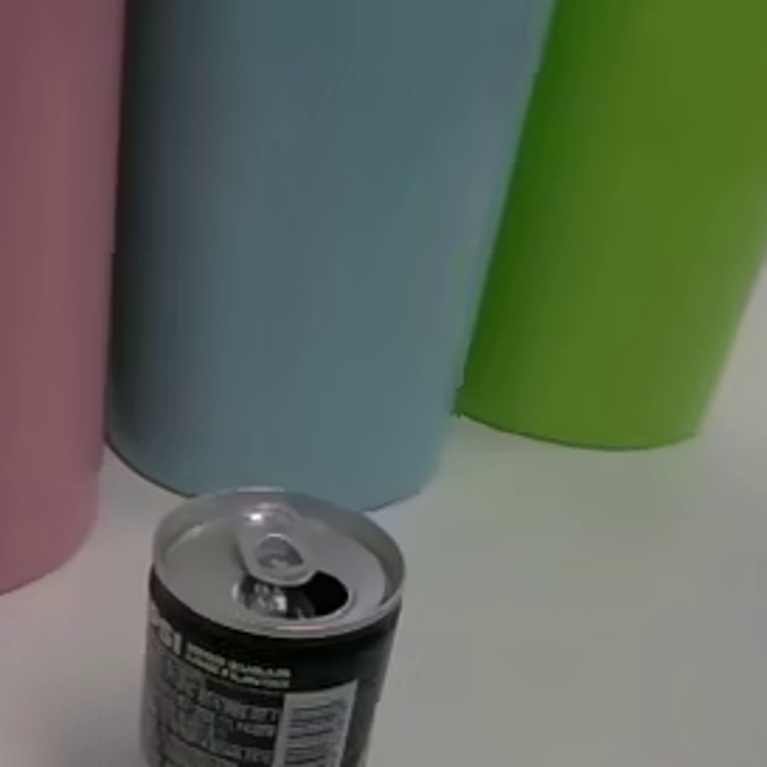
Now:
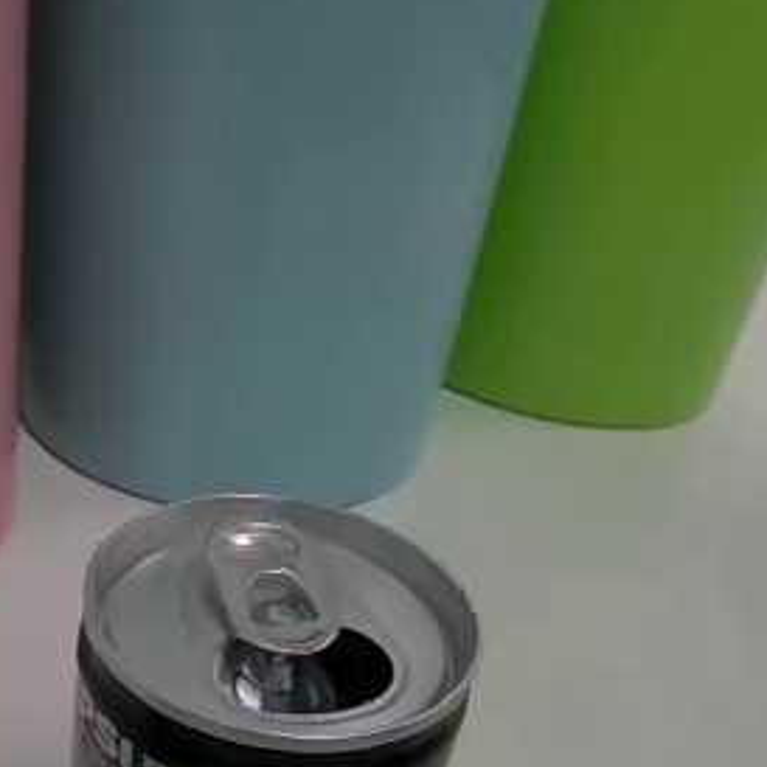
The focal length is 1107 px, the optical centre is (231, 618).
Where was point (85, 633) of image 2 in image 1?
[154, 571]
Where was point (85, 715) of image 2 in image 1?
[153, 622]
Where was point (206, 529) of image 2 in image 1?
[234, 510]
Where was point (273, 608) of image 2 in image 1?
[275, 559]
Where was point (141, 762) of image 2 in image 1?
[186, 647]
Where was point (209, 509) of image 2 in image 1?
[237, 498]
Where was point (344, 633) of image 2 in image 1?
[318, 573]
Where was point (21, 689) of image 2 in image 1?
[105, 645]
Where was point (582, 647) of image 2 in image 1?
[555, 625]
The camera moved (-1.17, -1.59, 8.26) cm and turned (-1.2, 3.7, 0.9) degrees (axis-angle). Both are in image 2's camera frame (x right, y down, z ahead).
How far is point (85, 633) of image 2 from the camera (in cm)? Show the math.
Same point in image 1: (154, 571)
Lens distortion: small
Without the rotation = (154, 571) rotated by (1.2, -3.7, -0.9) degrees = (81, 549)
Shift in y = 549 - 633 = -84 px
Pixels from centre = 549 - 618 = -69 px
Depth = (focal length * move down - pixels from centre * move ahead) / shift = (1107 * (-1.59) - (-69) * 8.26) / (-84) = (-1760.13 - (-569.94)) / (-84) = -1190.19 / (-84) = 14.2 cm
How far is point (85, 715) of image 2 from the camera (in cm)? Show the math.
Same point in image 1: (153, 622)
Lens distortion: small
Without the rotation = (153, 622) rotated by (1.2, -3.7, -0.9) degrees = (81, 601)
Shift in y = 601 - 715 = -114 px
Pixels from centre = 601 - 618 = -17 px
Depth = (focal length * move down - pixels from centre * move ahead) / shift = (1107 * (-1.59) - (-17) * 8.26) / (-114) = (-1760.13 - (-140.42)) / (-114) = -1619.71 / (-114) = 14.2 cm
